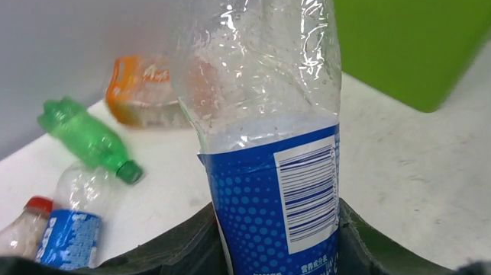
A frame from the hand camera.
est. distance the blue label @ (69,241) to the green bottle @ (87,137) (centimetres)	14.6
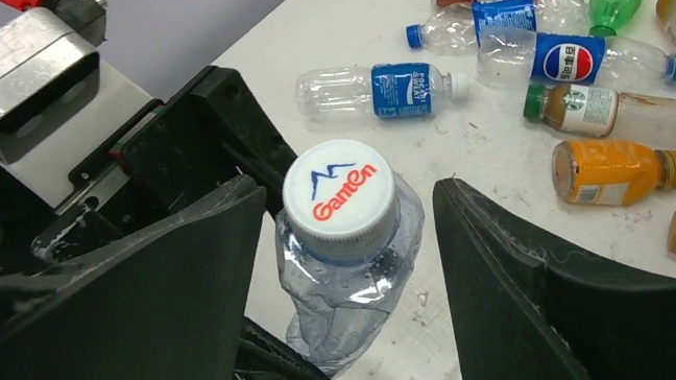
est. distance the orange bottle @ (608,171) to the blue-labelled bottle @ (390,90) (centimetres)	24.6
